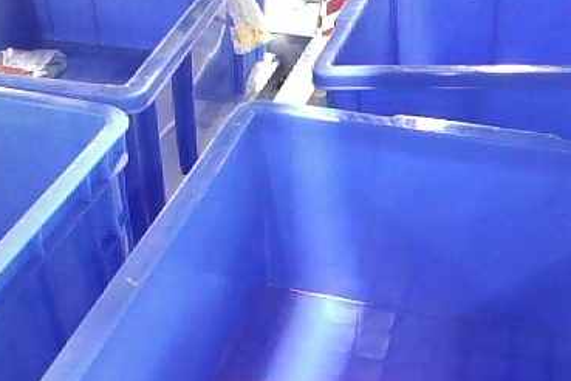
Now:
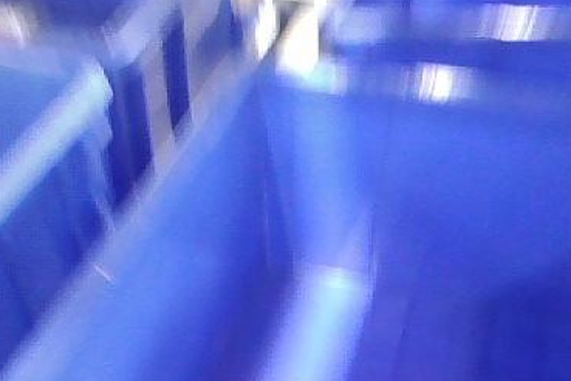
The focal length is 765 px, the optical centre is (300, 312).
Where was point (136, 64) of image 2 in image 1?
[152, 107]
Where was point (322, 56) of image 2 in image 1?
[315, 99]
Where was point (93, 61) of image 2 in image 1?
[115, 105]
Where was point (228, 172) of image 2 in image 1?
[232, 201]
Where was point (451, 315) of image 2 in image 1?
[433, 329]
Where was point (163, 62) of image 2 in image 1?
[174, 105]
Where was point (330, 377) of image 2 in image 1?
out of view
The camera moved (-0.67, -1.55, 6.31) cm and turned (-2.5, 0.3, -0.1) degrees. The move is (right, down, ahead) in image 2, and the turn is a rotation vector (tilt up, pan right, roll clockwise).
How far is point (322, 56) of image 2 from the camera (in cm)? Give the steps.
Same point in image 1: (315, 99)
Lens distortion: small
With the camera's turn undone = (315, 99) rotated by (2.5, -0.3, 0.1) degrees = (312, 63)
Parallax in x = 312 - 322 = -10 px
Pixels from centre = 312 - 300 = 12 px
Depth = (focal length * move right - pixels from centre * move ahead) / parallax = (765 * (-0.67) - 12 * 6.31) / (-10) = (-512.55 - 75.72) / (-10) = -588.27 / (-10) = 58.8 cm
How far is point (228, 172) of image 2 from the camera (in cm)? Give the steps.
Same point in image 1: (232, 201)
Lens distortion: small
With the camera's turn undone = (232, 201) rotated by (2.5, -0.3, 0.1) degrees = (228, 166)
Parallax in y = 166 - 172 = -6 px, too small to triangulate
Depth by eye: about 49.1 cm
